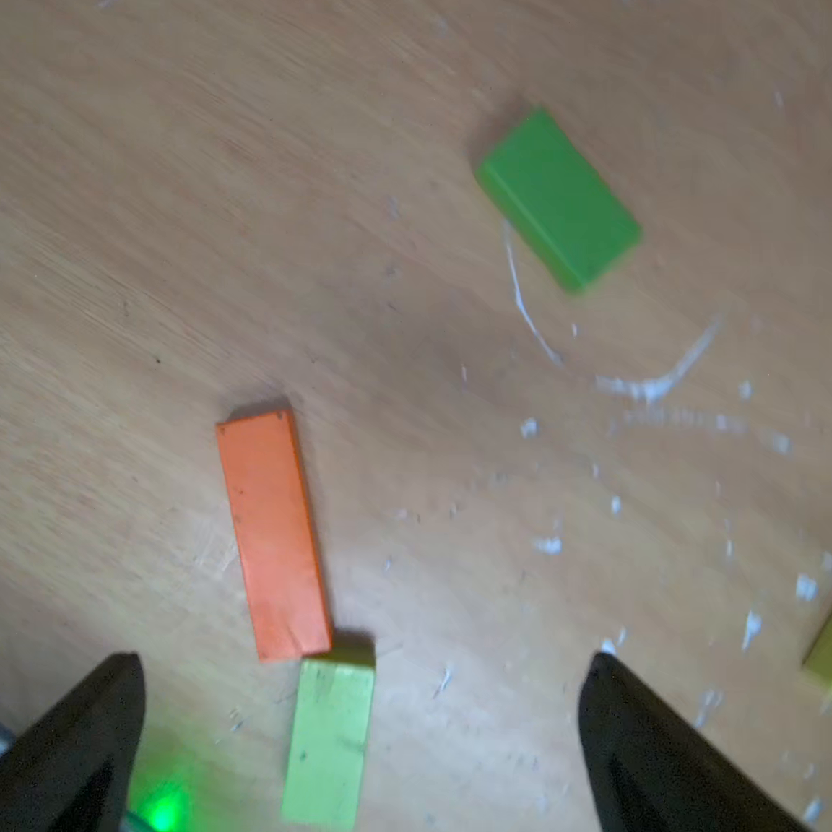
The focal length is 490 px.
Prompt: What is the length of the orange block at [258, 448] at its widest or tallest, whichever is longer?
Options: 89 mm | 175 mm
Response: 89 mm

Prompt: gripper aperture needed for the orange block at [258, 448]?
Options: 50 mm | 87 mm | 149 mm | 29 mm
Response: 29 mm

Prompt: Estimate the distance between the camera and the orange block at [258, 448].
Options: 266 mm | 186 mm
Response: 186 mm

